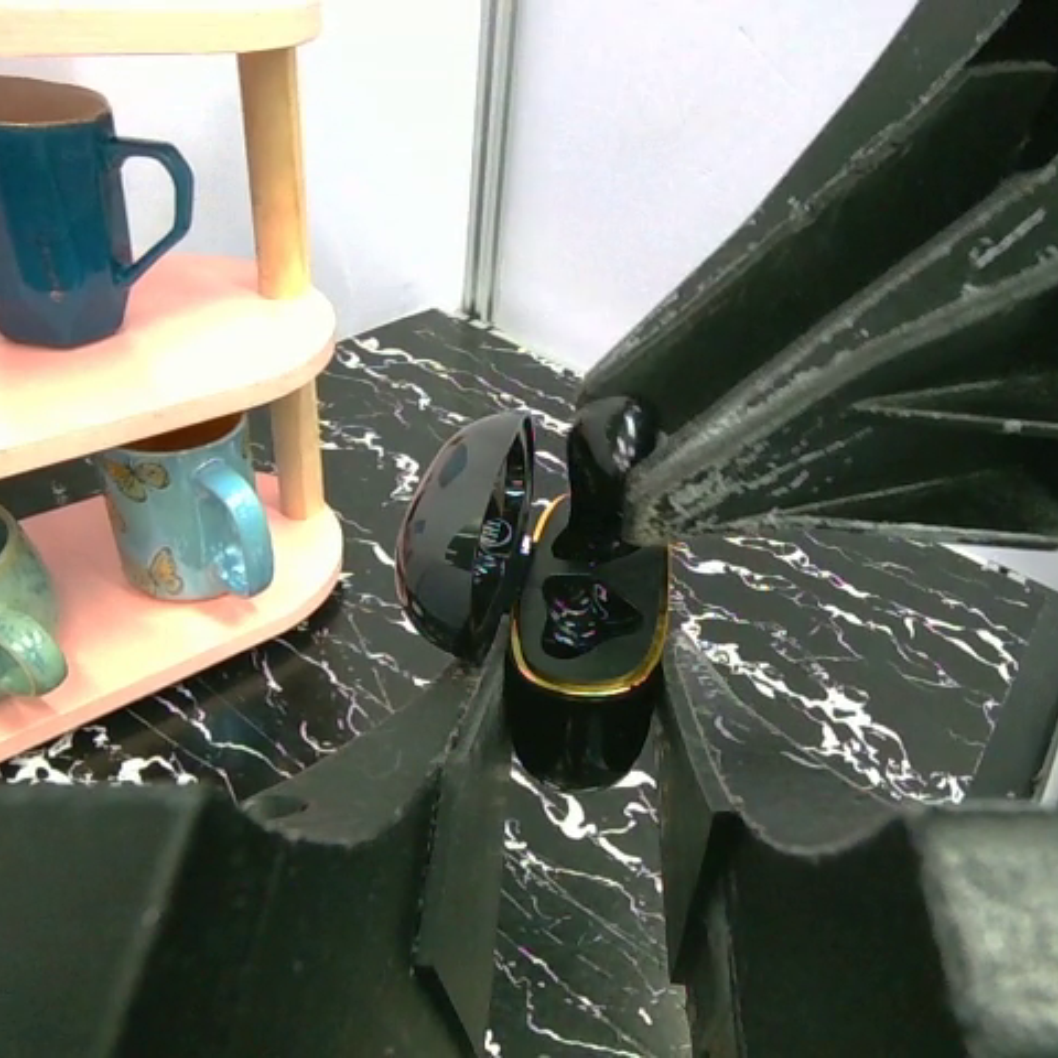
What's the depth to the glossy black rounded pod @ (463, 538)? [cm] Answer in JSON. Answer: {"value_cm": 11.6}
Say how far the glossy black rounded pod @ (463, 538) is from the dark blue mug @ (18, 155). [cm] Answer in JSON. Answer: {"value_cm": 38.1}
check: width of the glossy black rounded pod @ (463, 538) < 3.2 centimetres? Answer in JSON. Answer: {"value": true}
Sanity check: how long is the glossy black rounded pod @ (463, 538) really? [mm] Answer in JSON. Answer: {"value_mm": 35}
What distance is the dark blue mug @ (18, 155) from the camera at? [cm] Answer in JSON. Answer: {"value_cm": 36.9}
